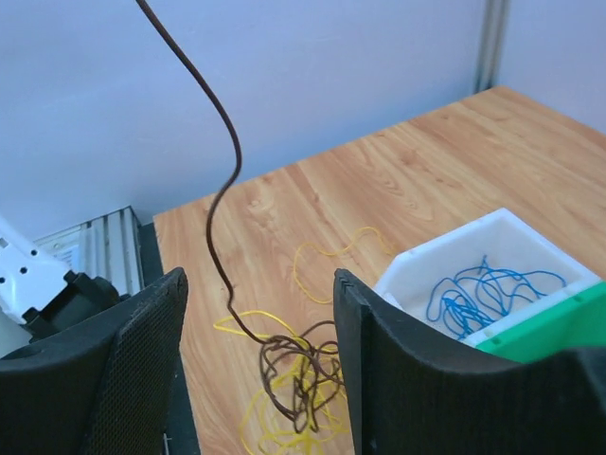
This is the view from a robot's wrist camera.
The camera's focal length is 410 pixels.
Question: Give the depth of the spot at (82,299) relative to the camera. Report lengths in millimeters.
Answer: 382 millimeters

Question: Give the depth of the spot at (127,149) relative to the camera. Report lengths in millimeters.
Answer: 644 millimeters

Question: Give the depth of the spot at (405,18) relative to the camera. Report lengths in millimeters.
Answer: 693 millimeters

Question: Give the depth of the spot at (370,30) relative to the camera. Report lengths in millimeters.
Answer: 683 millimeters

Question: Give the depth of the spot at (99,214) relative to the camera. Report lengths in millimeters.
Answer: 696 millimeters

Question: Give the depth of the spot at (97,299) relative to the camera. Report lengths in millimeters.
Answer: 389 millimeters

